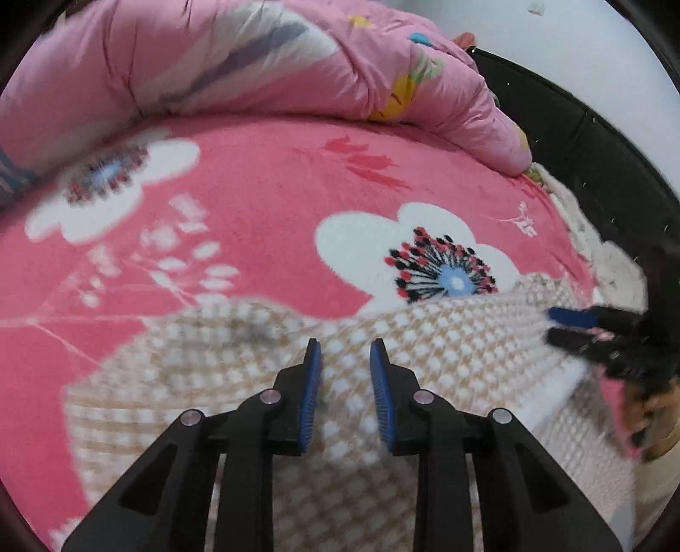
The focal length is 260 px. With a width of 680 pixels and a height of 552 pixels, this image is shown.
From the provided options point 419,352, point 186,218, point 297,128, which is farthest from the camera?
point 297,128

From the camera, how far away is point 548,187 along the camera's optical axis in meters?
0.517

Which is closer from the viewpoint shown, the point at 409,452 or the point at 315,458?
the point at 409,452

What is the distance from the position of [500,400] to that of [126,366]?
0.204 meters

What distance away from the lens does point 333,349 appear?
0.131 m

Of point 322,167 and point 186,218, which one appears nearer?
point 186,218

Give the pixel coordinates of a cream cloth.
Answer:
[607, 254]

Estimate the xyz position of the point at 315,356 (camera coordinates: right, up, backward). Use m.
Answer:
(-0.010, -0.029, -0.106)

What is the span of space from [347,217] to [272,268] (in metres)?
0.091

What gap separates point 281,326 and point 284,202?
13.3cm

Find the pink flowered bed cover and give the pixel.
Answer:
(264, 221)

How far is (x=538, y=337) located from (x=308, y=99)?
0.414m

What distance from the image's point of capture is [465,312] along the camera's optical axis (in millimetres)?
161

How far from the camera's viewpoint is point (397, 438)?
6.5 centimetres

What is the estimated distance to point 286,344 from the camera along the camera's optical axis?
5.18 inches

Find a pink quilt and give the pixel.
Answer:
(254, 63)

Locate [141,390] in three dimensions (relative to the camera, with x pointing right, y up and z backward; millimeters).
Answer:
(-92, -48, -89)

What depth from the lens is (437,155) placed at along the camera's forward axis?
41.3 cm

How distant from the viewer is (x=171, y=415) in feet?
0.289

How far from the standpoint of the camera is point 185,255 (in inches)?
6.55

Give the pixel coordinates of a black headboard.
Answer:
[595, 140]
